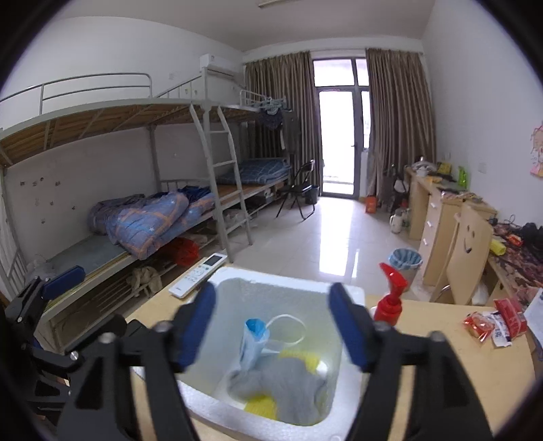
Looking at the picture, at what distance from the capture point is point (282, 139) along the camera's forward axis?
9.867 ft

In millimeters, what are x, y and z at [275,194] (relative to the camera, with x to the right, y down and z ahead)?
(52, -570, 3243)

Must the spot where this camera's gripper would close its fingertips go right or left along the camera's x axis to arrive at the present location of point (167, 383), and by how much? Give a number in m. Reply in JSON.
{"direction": "left", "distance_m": 0.033}

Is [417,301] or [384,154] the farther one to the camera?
[384,154]

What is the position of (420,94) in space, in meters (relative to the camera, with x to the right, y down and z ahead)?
(2.285, -2.099, 2.040)

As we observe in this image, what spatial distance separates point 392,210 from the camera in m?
2.585

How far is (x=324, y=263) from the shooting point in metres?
1.788

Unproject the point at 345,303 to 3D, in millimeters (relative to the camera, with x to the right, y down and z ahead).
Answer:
(36, 35, 93)

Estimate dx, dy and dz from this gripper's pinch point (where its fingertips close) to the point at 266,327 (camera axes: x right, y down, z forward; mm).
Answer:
(-7, 82, 109)

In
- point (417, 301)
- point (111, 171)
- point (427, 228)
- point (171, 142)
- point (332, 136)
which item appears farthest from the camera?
point (332, 136)

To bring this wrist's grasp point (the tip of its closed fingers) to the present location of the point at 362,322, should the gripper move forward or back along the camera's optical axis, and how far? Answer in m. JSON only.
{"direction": "back", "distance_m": 0.051}

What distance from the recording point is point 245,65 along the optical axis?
3076mm

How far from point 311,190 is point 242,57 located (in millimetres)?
3018

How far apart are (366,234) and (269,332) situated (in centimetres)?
225.6

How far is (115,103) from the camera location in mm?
839

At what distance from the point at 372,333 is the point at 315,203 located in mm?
3264

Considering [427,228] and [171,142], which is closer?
[427,228]

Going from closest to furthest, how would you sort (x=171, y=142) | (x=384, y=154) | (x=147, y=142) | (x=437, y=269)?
(x=437, y=269), (x=147, y=142), (x=171, y=142), (x=384, y=154)

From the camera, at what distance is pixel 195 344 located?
7.5cm

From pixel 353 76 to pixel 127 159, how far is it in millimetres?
3554

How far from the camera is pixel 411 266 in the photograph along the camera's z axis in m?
1.196

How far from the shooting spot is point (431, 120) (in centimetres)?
211.8

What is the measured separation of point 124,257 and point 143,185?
128.4 cm

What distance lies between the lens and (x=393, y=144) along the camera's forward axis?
8.502ft

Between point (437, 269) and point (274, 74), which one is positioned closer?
point (437, 269)

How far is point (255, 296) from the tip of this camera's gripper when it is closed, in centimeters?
11.8

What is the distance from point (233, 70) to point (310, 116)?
1.669 m
